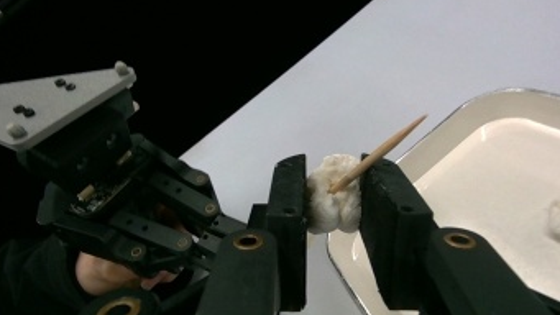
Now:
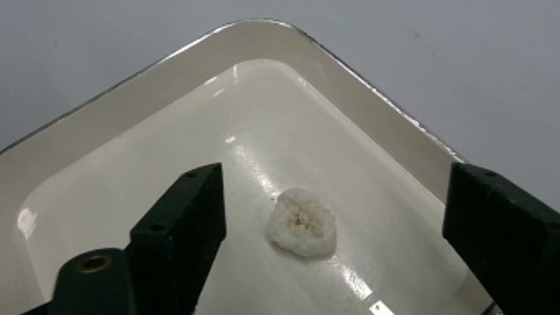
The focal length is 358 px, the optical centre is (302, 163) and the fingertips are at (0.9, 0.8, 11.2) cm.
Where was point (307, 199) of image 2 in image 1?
out of view
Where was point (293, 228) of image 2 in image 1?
out of view
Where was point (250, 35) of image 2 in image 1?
[488, 104]
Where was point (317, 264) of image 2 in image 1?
out of view
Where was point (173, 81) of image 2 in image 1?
[434, 149]
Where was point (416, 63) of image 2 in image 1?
out of view
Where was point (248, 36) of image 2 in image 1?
[487, 105]
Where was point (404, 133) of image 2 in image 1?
out of view
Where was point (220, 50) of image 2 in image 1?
[467, 119]
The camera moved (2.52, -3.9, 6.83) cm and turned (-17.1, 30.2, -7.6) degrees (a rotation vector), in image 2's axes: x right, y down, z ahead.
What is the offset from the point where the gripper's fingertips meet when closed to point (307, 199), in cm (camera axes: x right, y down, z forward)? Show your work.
Match in image 1: out of view, so can't triangulate
Estimated depth ~ 12.6 cm
Right of the camera = (x - centre x) * depth / focal length = (307 - 302) * 12.6 / 358 = 0.2 cm
Down from the camera = (y - centre y) * depth / focal length = (199 - 163) * 12.6 / 358 = 1.3 cm
From the fingertips = (right, down, depth) - fingertips = (0.2, 1.3, 12.6) - (0.9, 0.8, 11.2) = (-0.7, 0.5, 1.4) cm
If I closed now, would that point be between the fingertips? maybe
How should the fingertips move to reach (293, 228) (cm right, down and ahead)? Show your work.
Match in image 1: out of view, so can't triangulate
Estimated depth ~ 11.9 cm
Right of the camera = (x - centre x) * depth / focal length = (293 - 302) * 11.9 / 358 = -0.3 cm
Down from the camera = (y - centre y) * depth / focal length = (228 - 163) * 11.9 / 358 = 2.2 cm
From the fingertips = (right, down, depth) - fingertips = (-0.3, 2.2, 11.9) - (0.9, 0.8, 11.2) = (-1.2, 1.4, 0.7) cm
If I closed now, would that point be between the fingertips? maybe
